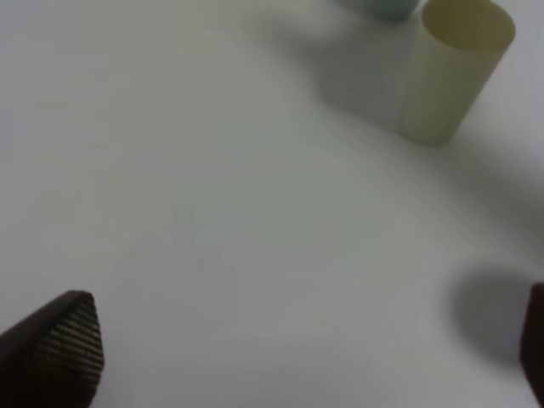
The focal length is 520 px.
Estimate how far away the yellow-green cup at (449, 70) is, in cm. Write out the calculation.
True span ≈ 5.1 cm
Edge pixels: (411, 62), (488, 79)
Span in the image = √((488 − 411)² + (79 − 62)²) = 79 px
Distance from the camera = focal length × true span / span in the image = 520 × 5.1 / 79 = 33.6 cm
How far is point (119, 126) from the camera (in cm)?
40.5
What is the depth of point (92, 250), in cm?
33.0
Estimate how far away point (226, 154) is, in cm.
38.9
